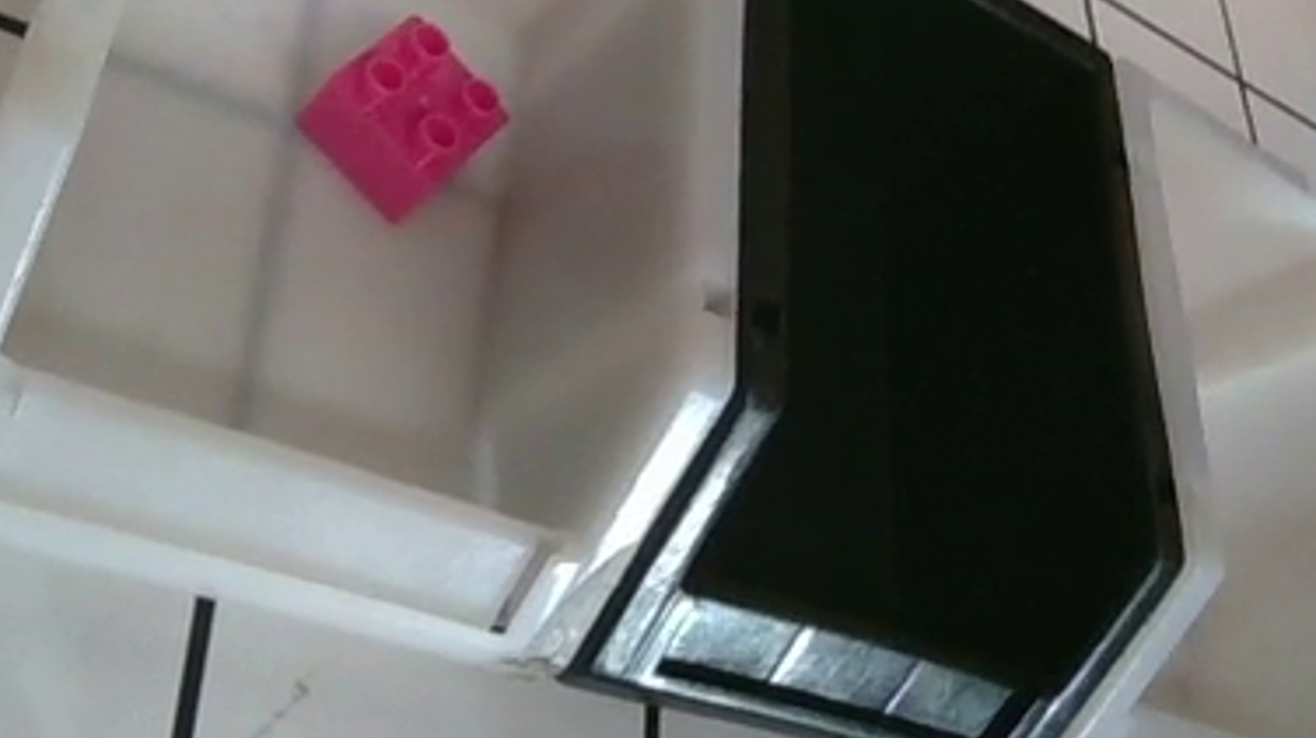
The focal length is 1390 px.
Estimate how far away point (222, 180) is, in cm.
28.5
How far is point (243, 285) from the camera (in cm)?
27.8
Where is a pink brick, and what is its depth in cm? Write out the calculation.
Pixel: (407, 120)
Edge pixels: (340, 174), (464, 60)
Span in pixels = √((464 − 340)² + (174 − 60)²) = 168 px
Real span ≈ 3.7 cm
Distance = focal length × real span ÷ span in pixels = 1390 × 3.7 ÷ 168 = 30.6 cm
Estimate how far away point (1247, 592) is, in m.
0.402
